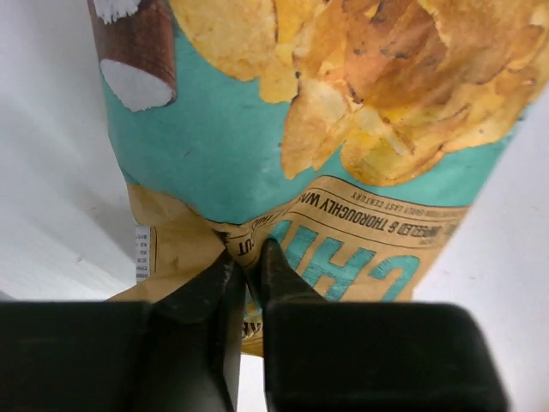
Query: I want to know how far the spot at (x=212, y=124) is from the camera. (in centimeters) No need to be exact. Digits only.
Result: 10
Query: How far apart, point to point, are the spot at (x=212, y=124) and the spot at (x=433, y=176) (centimeters)? No need to be exact. Digits only.
Result: 9
Query: camera to the spot at (x=79, y=280) distance pls
(in centimeters) No need to be exact. Digits only.
Result: 20
Query: How far does the spot at (x=334, y=139) sit from the spot at (x=206, y=60) (centimeters)? No need to be exact. Digits only.
Result: 5
Query: I need to know if the spot at (x=240, y=384) is closer than 40cm to the camera.
Result: Yes
